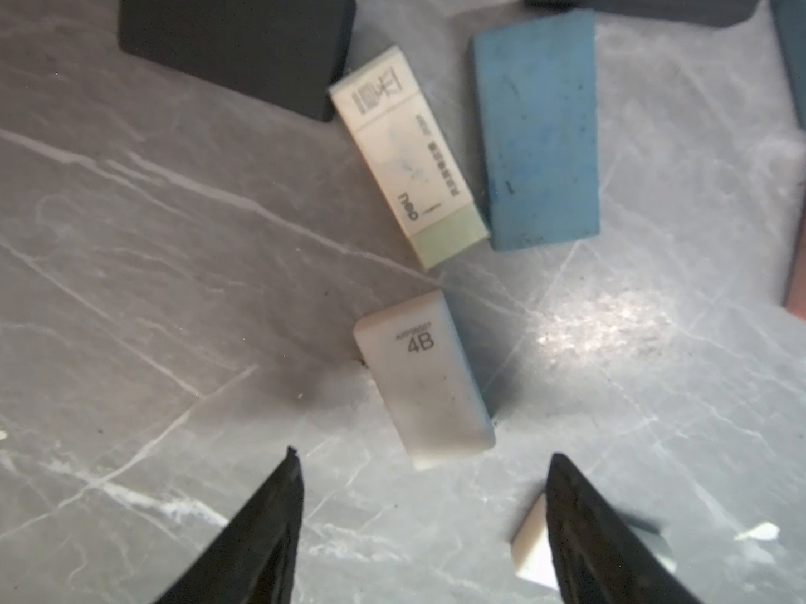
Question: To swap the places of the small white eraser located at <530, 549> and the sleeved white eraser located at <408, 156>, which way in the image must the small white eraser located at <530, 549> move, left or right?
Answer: left

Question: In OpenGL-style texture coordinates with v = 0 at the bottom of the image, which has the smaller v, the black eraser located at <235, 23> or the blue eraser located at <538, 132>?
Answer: the blue eraser

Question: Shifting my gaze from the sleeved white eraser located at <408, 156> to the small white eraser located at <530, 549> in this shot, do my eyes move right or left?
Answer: right

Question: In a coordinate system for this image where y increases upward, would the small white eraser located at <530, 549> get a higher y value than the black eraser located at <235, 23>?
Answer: no

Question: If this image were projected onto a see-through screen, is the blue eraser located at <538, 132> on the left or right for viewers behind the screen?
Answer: left

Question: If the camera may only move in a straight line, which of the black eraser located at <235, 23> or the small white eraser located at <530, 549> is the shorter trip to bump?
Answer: the black eraser

